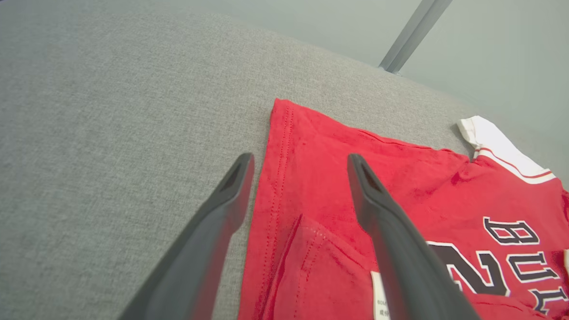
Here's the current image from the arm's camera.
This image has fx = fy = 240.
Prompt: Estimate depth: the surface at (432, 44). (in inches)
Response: 24.1in.

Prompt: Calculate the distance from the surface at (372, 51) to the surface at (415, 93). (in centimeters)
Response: 35.7cm.

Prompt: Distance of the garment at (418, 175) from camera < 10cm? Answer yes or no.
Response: No.

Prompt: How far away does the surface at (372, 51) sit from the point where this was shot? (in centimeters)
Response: 63.7cm.

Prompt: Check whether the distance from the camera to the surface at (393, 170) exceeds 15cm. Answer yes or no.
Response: Yes.

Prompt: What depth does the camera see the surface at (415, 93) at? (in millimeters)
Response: 347mm.

